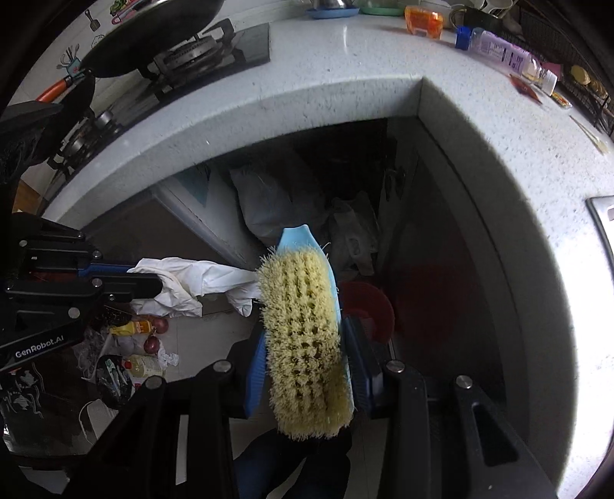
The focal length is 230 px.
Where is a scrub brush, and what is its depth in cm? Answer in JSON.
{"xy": [312, 402], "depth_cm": 8.2}
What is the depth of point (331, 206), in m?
0.586
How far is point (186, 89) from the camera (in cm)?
19.7
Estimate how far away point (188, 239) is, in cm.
37.9
